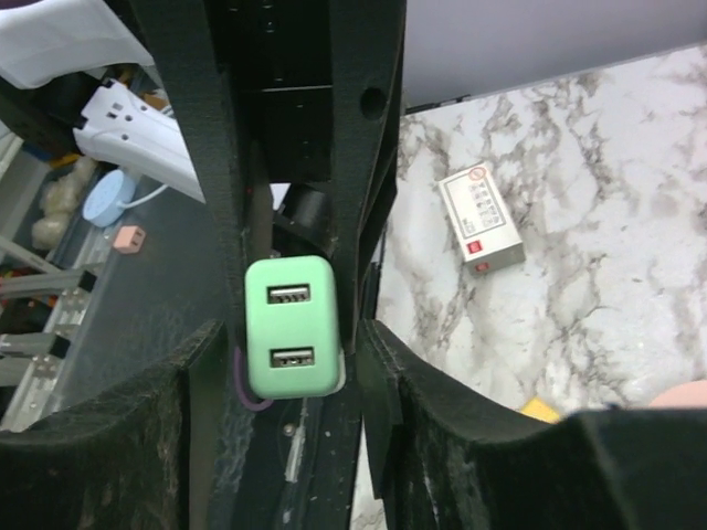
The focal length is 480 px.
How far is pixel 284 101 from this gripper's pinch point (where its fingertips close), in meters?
0.08

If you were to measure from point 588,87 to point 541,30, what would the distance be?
0.292 feet

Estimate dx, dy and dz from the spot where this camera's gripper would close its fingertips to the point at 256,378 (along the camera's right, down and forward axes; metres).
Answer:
(-0.008, 0.012, -0.018)

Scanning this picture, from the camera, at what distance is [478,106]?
0.62m

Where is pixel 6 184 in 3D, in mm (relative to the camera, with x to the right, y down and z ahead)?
(-1588, -367, 2054)

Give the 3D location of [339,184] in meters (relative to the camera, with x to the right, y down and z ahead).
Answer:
(-0.005, -0.025, 0.148)

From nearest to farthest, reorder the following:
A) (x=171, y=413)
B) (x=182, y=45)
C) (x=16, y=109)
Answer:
1. (x=171, y=413)
2. (x=182, y=45)
3. (x=16, y=109)

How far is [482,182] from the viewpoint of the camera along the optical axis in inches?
20.14

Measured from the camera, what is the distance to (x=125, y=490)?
63mm

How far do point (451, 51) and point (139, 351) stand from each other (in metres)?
0.57

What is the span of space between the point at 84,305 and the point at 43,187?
1.85 metres

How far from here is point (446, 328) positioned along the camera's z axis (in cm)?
48.4

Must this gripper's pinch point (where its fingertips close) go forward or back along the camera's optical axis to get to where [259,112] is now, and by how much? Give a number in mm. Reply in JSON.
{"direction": "forward", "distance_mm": 26}

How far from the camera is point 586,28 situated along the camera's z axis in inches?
22.54

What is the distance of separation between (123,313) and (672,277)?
26.55 inches

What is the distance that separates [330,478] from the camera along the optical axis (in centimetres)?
45.2

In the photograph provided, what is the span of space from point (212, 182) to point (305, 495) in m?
0.39

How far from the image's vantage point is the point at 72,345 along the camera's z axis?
2.318 feet

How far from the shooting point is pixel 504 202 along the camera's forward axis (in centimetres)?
48.9

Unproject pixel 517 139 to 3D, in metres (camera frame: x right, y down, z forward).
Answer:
(0.187, -0.144, 0.566)

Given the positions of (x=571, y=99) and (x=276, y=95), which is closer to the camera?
(x=276, y=95)

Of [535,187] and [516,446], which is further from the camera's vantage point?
[535,187]

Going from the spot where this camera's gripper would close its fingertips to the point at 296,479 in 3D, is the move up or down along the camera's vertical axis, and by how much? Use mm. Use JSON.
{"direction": "down", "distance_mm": 191}

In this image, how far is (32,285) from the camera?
2.594ft

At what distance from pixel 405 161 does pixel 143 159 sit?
1.082ft

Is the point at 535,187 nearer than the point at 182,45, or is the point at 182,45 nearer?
the point at 182,45

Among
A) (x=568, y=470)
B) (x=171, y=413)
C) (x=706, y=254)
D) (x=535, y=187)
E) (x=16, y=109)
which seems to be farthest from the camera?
(x=535, y=187)
